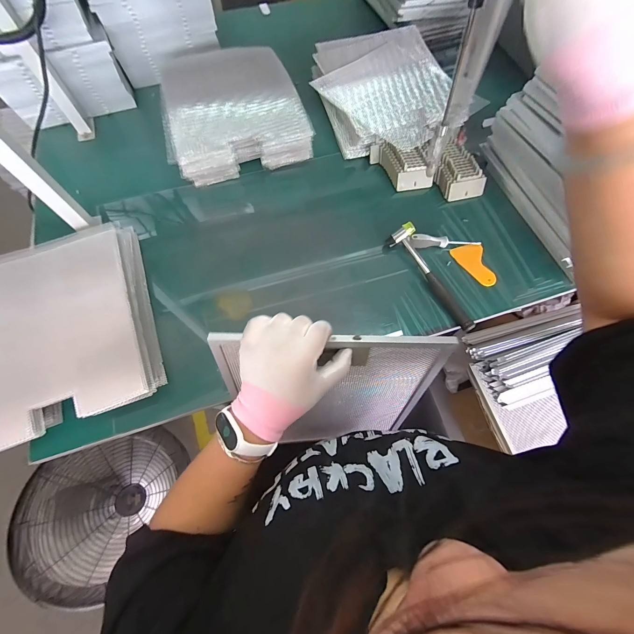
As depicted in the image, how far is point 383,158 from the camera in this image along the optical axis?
70.4 centimetres

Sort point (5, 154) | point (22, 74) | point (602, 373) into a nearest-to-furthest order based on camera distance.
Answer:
point (602, 373) < point (5, 154) < point (22, 74)

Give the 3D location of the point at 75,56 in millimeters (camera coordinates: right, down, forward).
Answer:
(-518, -559, 645)

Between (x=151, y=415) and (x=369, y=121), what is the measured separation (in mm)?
938

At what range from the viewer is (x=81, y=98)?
2.363 feet

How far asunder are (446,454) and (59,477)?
0.958 metres

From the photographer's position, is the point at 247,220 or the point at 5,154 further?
the point at 247,220

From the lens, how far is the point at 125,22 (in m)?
0.683

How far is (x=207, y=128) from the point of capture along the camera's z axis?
0.615 m

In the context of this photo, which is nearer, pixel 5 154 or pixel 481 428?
pixel 5 154

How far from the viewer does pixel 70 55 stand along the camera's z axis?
25.34 inches

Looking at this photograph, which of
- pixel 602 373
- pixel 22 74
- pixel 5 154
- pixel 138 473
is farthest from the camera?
pixel 138 473

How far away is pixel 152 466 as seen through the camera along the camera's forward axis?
3.046 feet

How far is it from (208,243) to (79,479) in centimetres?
71.4

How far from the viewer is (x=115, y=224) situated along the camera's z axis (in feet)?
1.991

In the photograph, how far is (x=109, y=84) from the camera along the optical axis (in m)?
0.714

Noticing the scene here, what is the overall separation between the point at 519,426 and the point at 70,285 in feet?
3.443

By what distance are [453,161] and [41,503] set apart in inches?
50.58

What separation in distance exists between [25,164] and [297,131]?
1.531 feet

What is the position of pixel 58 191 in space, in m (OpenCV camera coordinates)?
(-0.450, -0.219, 0.523)

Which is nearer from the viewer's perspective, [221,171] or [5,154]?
[5,154]

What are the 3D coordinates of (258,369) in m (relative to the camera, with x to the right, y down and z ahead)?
(-0.061, 0.055, 0.311)

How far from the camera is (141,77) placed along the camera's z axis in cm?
78.0
